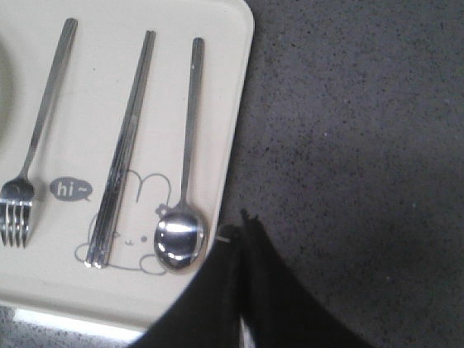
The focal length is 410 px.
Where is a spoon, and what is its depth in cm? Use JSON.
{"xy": [181, 231], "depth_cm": 28.4}
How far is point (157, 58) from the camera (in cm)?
33.0
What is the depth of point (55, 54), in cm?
33.0
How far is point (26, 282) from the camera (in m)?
0.287
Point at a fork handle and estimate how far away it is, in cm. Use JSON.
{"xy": [59, 61], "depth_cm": 32.9}
